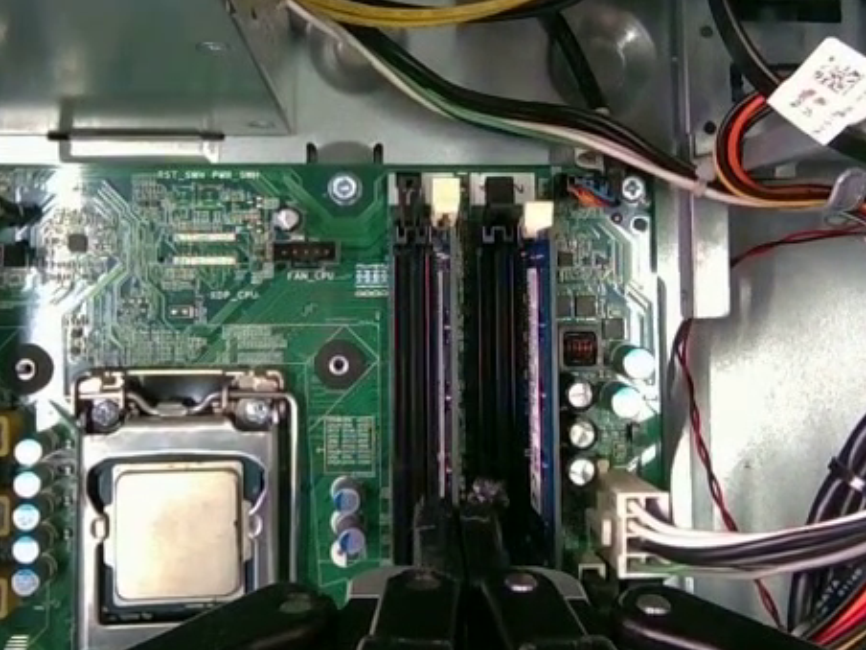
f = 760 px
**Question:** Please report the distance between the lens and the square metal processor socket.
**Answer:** 176 mm.

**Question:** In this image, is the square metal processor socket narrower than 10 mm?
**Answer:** No.

